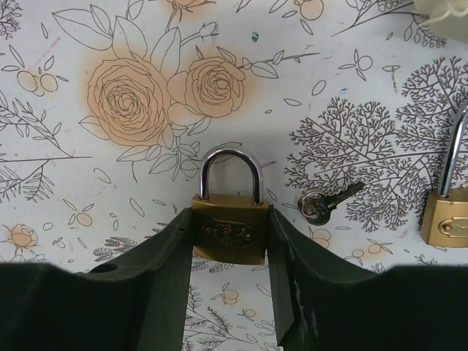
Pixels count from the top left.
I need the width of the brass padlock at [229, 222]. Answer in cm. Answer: 3.6 centimeters.
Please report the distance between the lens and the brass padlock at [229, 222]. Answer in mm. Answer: 135 millimeters.
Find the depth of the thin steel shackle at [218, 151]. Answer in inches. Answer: 5.1 inches.
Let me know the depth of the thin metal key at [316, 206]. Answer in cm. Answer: 14.4 centimeters.
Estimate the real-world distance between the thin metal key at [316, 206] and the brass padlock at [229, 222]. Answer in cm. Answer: 4.5 centimeters.
